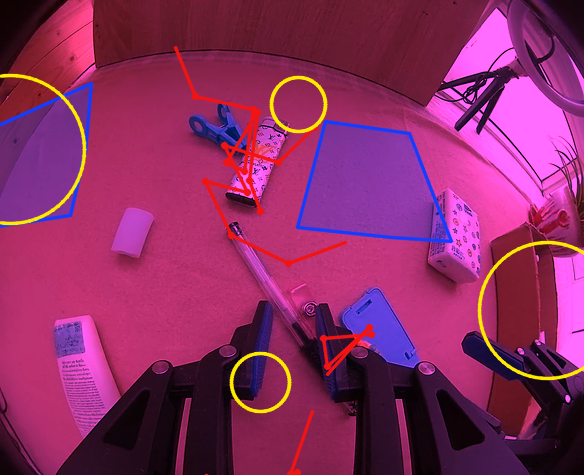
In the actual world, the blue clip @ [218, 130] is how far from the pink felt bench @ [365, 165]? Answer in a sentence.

The blue clip @ [218, 130] and the pink felt bench @ [365, 165] are 12.8 centimeters apart.

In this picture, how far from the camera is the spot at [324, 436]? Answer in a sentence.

From the lens, the spot at [324, 436] is about 11.6 centimeters away.

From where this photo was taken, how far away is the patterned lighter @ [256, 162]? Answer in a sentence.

The camera sees the patterned lighter @ [256, 162] at a depth of 14.9 centimeters.

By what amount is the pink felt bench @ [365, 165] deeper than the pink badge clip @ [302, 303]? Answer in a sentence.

The pink felt bench @ [365, 165] sits deeper in the scene than the pink badge clip @ [302, 303], by 5.0 centimeters.

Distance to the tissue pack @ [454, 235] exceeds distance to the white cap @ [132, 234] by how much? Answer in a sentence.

The tissue pack @ [454, 235] is more remote from the camera than the white cap @ [132, 234] by 3.7 centimeters.

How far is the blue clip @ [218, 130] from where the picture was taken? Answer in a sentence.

From the viewpoint of this photo, the blue clip @ [218, 130] is 14.6 centimeters away.

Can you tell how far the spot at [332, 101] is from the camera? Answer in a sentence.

The spot at [332, 101] sits 20.7 centimeters from the camera.

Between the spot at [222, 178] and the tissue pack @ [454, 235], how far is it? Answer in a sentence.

A string stretched from the tissue pack @ [454, 235] to the spot at [222, 178] would measure 18.9 centimeters.

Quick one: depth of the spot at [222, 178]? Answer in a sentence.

The camera's distance to the spot at [222, 178] comes out to 15.1 centimeters.

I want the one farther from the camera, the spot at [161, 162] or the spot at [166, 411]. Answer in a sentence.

Between the spot at [161, 162] and the spot at [166, 411], the more distant from the lens is the spot at [161, 162].

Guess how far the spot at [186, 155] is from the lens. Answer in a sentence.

In this image, the depth of the spot at [186, 155] is roughly 15.0 centimeters.

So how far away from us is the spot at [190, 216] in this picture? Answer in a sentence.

Looking through the camera, the spot at [190, 216] is about 13.8 centimeters away.

